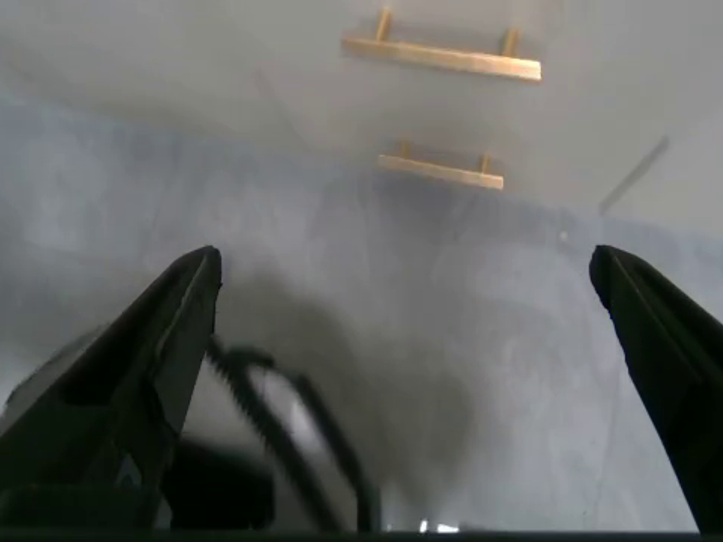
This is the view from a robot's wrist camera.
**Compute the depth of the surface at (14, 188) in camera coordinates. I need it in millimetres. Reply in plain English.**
In camera coordinates, the surface at (14, 188) has a depth of 908 millimetres.

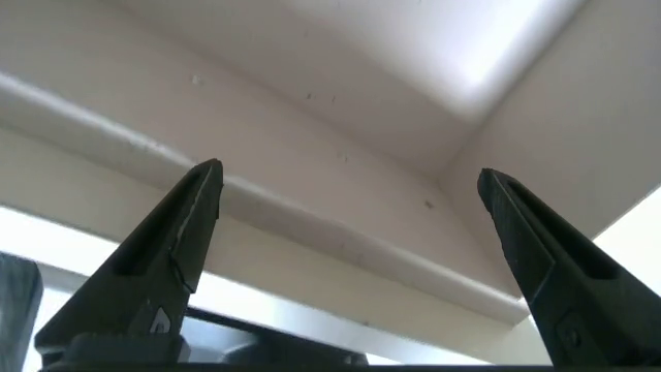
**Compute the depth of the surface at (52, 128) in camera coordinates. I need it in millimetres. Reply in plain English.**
In camera coordinates, the surface at (52, 128) has a depth of 120 millimetres.

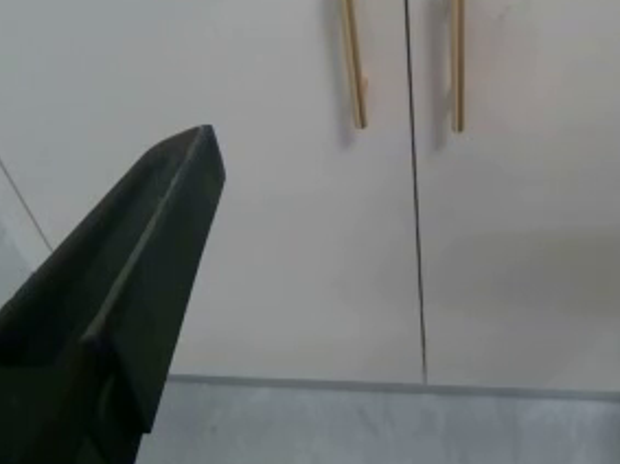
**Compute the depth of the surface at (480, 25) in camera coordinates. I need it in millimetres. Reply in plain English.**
In camera coordinates, the surface at (480, 25) has a depth of 512 millimetres.

